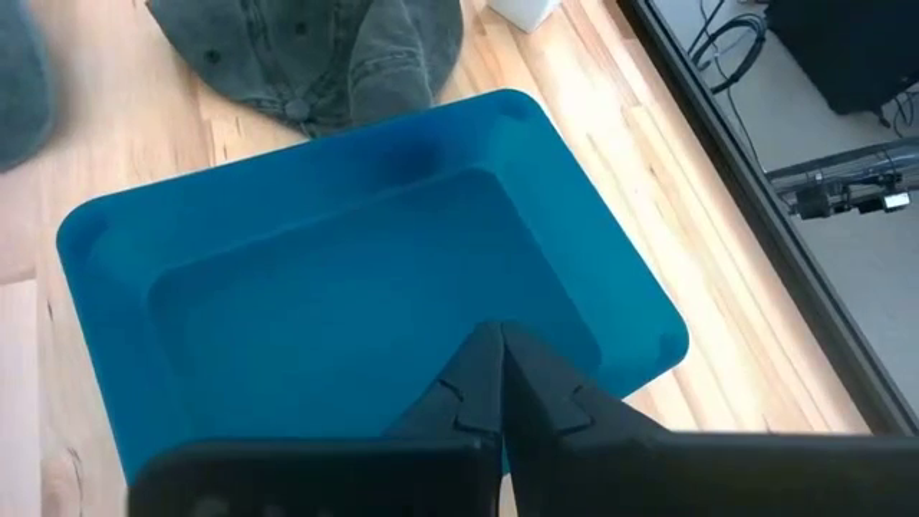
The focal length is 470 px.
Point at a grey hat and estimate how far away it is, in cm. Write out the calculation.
Position in the image: (336, 63)
Endpoints: (191, 67), (451, 67)
Span in the image = 451 - 191 = 260 px
Physical span: about 18.0 cm
Distance = focal length * physical span / span in the image = 470 * 18.0 / 260 = 32.5 cm
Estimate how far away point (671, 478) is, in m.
0.04
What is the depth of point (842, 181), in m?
1.12
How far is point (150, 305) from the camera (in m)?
0.25
